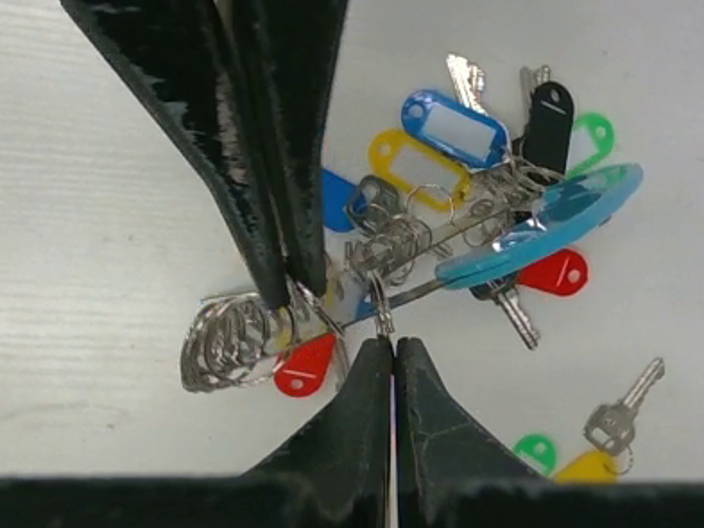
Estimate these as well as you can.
Teleop here, how wide is the yellow tag at 402,161 so I can set the jaws? Reply in plain English. -> I'd say 24 mm.
The red-tagged key at 558,274 and the green tag at 538,450: distance? Reply in plain English. -> Around 85 mm.
How long do you think the yellow tag at 402,161 is? Reply in plain English. -> 46 mm, roughly.
